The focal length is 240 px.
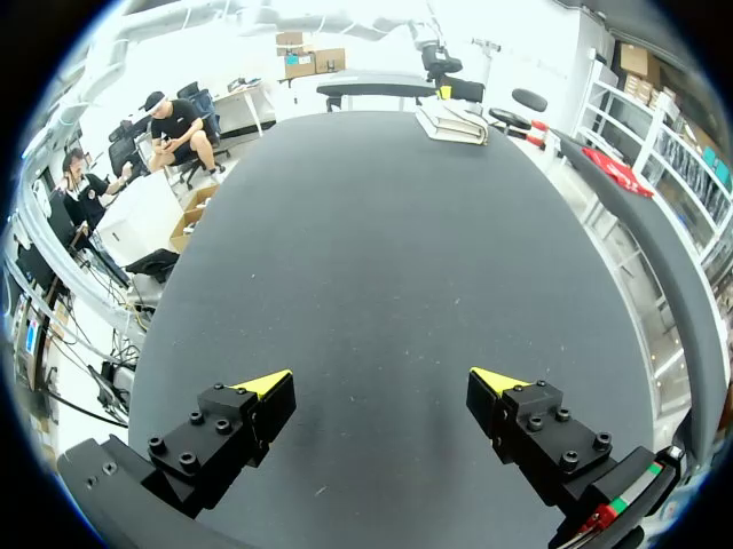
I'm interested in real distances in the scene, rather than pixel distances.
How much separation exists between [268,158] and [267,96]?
8.929 ft

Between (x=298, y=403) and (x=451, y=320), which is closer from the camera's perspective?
(x=298, y=403)

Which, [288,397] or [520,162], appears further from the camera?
[520,162]

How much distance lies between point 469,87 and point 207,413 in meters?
1.947

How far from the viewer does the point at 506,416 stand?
0.071 m

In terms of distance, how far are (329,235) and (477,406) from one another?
248 mm

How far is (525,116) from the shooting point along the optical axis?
223.4cm

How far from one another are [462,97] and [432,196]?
5.235 feet

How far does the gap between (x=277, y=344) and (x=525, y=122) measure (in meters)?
1.798

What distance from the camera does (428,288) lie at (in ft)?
0.811

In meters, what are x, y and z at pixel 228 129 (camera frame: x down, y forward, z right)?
(-2.088, 2.299, -2.047)

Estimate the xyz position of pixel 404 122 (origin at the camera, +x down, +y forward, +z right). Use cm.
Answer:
(-43.0, 54.1, 6.6)

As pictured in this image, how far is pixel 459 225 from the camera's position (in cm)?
30.5

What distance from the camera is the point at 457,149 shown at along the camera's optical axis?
0.456 meters

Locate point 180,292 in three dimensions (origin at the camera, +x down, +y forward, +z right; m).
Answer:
(0.010, 0.233, -0.256)

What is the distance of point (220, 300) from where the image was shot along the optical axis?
0.755 ft

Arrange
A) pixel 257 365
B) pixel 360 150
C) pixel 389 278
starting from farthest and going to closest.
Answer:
pixel 360 150 → pixel 389 278 → pixel 257 365

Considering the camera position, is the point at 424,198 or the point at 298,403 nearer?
the point at 298,403

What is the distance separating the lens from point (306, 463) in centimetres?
14.9

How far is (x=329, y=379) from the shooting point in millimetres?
193

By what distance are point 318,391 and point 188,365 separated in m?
0.149

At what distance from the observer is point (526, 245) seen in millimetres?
293

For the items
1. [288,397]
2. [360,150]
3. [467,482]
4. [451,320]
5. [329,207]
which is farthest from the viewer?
[360,150]
